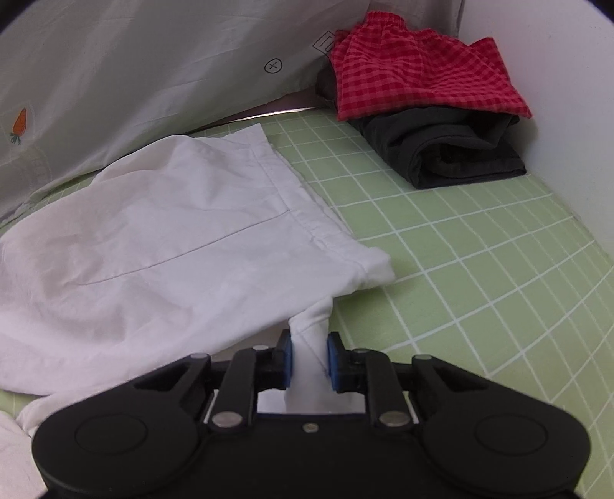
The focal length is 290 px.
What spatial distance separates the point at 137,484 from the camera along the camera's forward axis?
0.032m

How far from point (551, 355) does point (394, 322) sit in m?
0.133

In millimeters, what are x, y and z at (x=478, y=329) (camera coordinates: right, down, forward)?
(115, 43, 173)

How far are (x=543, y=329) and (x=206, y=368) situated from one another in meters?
0.231

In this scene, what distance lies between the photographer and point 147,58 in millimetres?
253

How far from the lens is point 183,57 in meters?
0.271

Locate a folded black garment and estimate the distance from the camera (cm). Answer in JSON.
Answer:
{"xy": [449, 150], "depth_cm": 26.7}

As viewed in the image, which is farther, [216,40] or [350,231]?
[216,40]

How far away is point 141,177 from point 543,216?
17.92 inches

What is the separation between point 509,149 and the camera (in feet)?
0.998

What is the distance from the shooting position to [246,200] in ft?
0.805

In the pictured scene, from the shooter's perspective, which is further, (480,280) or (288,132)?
(288,132)

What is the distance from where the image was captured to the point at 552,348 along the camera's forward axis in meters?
0.156

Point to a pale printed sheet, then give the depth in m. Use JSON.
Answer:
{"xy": [134, 81], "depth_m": 0.270}

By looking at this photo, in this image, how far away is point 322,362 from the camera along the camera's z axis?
12.8 centimetres

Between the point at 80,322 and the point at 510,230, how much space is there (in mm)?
380

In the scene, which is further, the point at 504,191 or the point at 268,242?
the point at 504,191

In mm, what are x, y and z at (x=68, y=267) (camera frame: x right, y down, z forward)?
(-215, 0, 183)

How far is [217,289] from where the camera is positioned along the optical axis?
0.174 m
